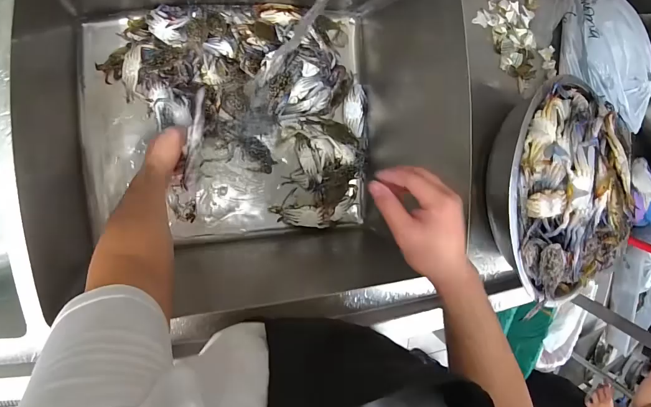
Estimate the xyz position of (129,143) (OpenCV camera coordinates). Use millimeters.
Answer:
(-376, -130, 676)

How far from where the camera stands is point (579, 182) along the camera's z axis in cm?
41.4

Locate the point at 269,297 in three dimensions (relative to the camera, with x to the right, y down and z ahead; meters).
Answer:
(-0.134, 0.224, 0.894)

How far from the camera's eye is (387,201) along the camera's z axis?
393 millimetres

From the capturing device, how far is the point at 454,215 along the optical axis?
373mm

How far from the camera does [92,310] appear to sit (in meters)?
0.240

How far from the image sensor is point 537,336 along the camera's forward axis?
4.377 feet

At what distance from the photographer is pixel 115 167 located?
0.678m

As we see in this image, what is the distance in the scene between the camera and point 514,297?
22.97 inches

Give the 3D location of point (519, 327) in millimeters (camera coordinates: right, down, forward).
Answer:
(788, 456, 1336)

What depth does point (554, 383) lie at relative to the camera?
1.228 m

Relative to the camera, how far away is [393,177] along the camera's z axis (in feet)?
1.321
